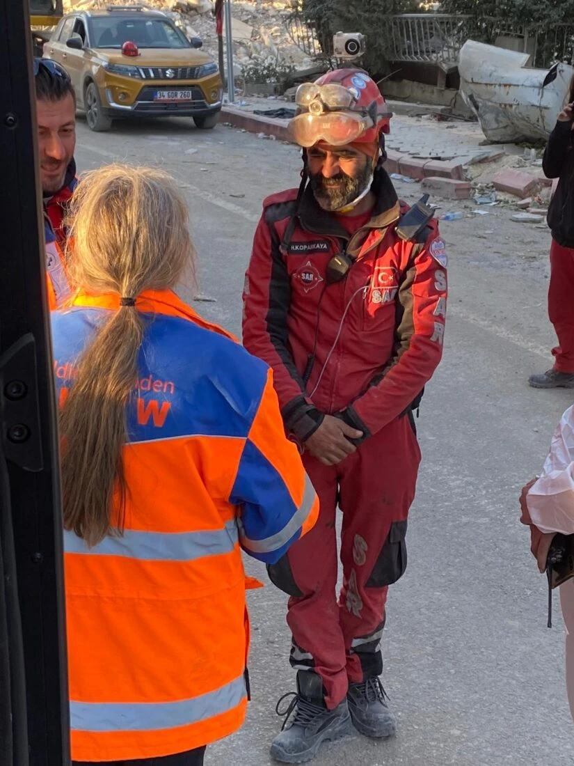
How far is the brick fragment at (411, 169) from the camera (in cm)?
1172.7
